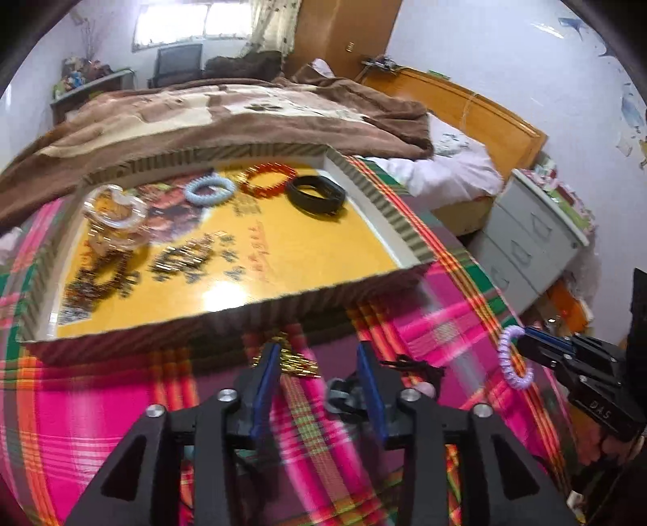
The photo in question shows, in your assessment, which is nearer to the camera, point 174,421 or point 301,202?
point 174,421

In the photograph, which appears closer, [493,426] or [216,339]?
[493,426]

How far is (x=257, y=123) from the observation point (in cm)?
56.3

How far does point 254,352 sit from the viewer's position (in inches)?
5.73

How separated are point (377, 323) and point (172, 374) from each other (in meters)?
0.144

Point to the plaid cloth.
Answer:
[101, 424]

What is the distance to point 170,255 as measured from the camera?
0.171 meters

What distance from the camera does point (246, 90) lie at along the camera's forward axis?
1021 millimetres

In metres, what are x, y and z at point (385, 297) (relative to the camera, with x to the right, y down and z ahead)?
(0.052, 0.011, 0.196)

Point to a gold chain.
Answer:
[297,362]

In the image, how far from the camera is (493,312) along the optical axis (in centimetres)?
21.6

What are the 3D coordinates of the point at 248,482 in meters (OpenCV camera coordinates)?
(-0.038, 0.104, 0.095)

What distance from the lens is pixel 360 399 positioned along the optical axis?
12.9 centimetres

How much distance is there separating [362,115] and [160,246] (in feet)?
3.711

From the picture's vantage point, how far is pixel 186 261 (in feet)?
0.561

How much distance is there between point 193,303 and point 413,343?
160mm

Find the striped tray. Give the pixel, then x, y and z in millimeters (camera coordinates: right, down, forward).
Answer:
[227, 319], at (-52, 20, 130)

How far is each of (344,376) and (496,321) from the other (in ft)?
0.588

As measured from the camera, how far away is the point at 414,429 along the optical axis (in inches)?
2.44

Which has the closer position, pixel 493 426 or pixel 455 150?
pixel 493 426
